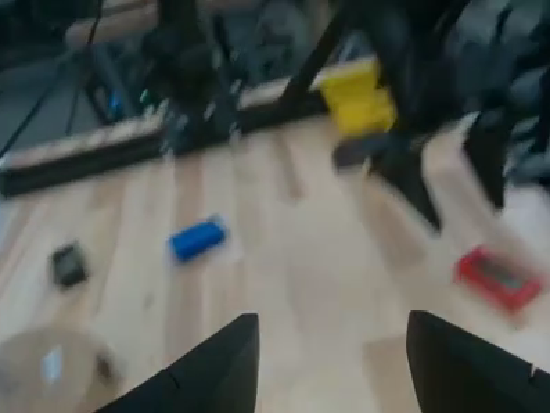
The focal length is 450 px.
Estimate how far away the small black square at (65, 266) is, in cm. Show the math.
True span ≈ 3.7 cm
Edges: (53, 271), (85, 261)
Span in the image = sqrt((85 - 53)^2 + (271 - 261)^2) = 34 px
Depth = focal length * true span / span in the image = 450 * 3.7 / 34 = 49.0 cm
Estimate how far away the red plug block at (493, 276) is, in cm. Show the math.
True span ≈ 6.7 cm
Edges: (462, 258), (532, 300)
Span in the image = sqrt((532 - 462)^2 + (300 - 258)^2) = 82 px
Depth = focal length * true span / span in the image = 450 * 6.7 / 82 = 36.8 cm
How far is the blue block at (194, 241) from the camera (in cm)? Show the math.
True span ≈ 6.1 cm
Edges: (173, 252), (223, 227)
Span in the image = sqrt((223 - 173)^2 + (252 - 227)^2) = 56 px
Depth = focal length * true span / span in the image = 450 * 6.1 / 56 = 49.0 cm
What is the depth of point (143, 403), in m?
0.06
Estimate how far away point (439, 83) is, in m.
0.35
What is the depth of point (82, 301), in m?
0.49
